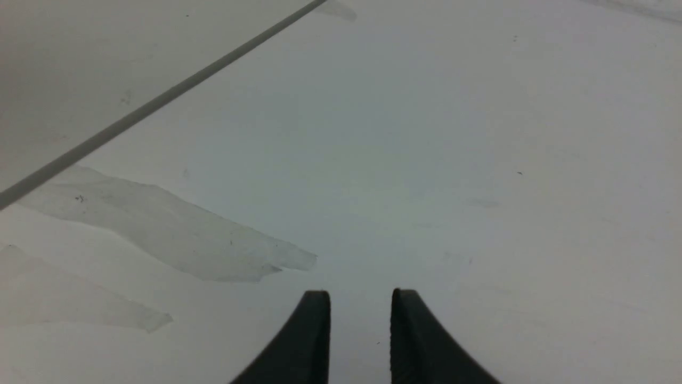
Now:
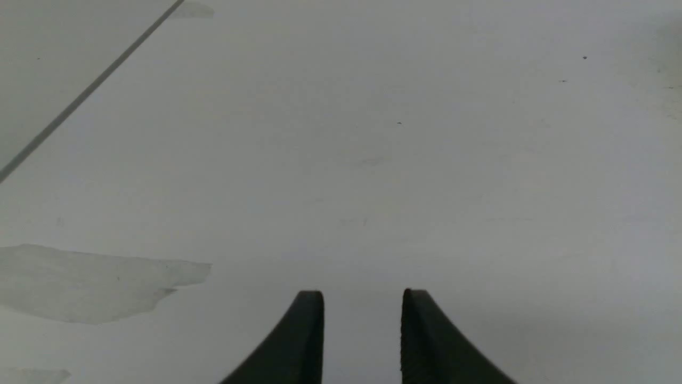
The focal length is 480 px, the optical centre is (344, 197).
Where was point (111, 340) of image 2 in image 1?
[216, 298]
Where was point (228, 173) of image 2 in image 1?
[346, 174]
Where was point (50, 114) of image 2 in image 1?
[193, 74]
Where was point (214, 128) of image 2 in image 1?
[340, 128]
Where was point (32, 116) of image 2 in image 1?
[177, 71]
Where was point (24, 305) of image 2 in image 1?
[143, 242]
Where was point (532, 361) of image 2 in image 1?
out of view
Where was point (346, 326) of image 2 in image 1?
hidden
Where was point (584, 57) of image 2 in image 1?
out of view
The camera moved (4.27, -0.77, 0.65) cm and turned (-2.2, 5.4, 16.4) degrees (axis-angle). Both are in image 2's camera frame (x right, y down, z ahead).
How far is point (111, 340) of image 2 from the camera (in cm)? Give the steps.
Match in image 1: (216, 298)
Lens distortion: small
Without the rotation = (216, 298) rotated by (2.2, -5.4, -16.4) degrees = (200, 321)
Parallax in x = 200 − 111 = 89 px
Pixels from centre = 200 − 344 = -144 px
Depth = (focal length × move right − pixels from centre × move ahead) ÷ parallax = (480 × 4.27 − (-144) × 0.65) ÷ 89 = (2049.6 − (-93.6)) ÷ 89 = 2143.2 ÷ 89 = 24.1 cm
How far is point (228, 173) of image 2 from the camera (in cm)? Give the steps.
Match in image 1: (346, 174)
Lens distortion: small
Without the rotation = (346, 174) rotated by (2.2, -5.4, -16.4) degrees = (292, 162)
Parallax in x = 292 − 228 = 64 px
Pixels from centre = 292 − 344 = -52 px
Depth = (focal length × move right − pixels from centre × move ahead) ÷ parallax = (480 × 4.27 − (-52) × 0.65) ÷ 64 = (2049.6 − (-33.8)) ÷ 64 = 2083.4 ÷ 64 = 32.6 cm
